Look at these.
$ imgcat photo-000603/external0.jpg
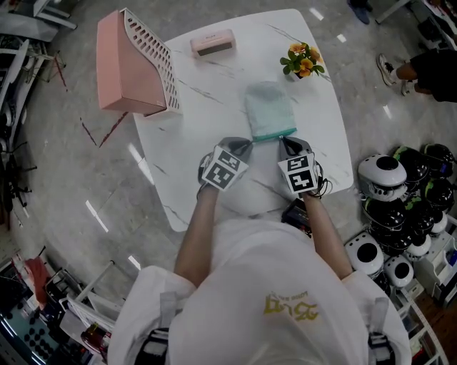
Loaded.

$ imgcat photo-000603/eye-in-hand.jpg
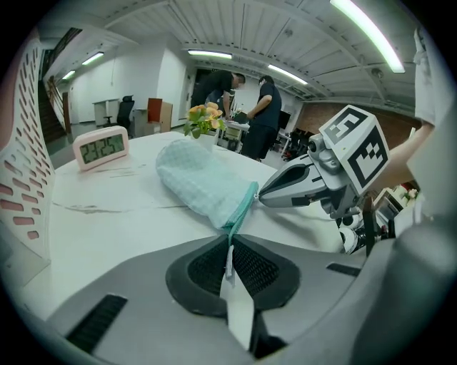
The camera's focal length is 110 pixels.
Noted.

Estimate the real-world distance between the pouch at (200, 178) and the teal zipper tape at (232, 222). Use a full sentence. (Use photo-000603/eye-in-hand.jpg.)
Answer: The 3D distance between the pouch at (200, 178) and the teal zipper tape at (232, 222) comes to 8.9 cm.
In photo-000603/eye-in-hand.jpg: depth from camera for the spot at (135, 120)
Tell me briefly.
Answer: The depth of the spot at (135, 120) is 189.7 cm.
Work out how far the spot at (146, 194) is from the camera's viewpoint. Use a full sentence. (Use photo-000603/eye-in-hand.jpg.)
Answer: From the lens, the spot at (146, 194) is about 15.1 cm away.
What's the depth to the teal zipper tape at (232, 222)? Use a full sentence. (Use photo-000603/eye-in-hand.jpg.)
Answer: The teal zipper tape at (232, 222) lies at roughly 13.7 cm from the camera.
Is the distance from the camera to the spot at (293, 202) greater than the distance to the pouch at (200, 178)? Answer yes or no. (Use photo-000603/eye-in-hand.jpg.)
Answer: no
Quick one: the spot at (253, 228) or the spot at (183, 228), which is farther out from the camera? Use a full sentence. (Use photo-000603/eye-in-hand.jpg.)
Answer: Of the spot at (183, 228) and the spot at (253, 228), the one sitting further away is the spot at (253, 228).
